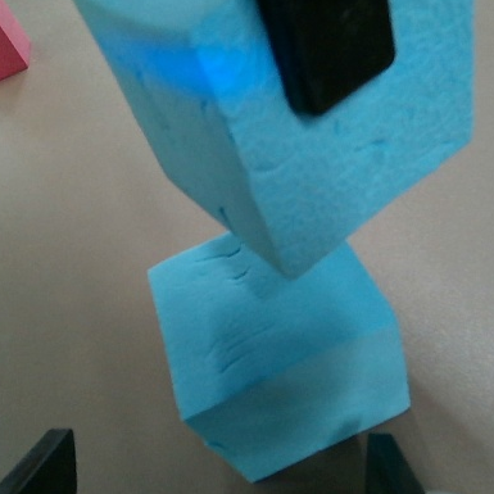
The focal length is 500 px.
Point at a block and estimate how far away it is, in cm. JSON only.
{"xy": [288, 366], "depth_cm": 13.2}
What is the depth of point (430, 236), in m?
0.215
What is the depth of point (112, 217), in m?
0.285
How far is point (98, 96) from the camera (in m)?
0.379
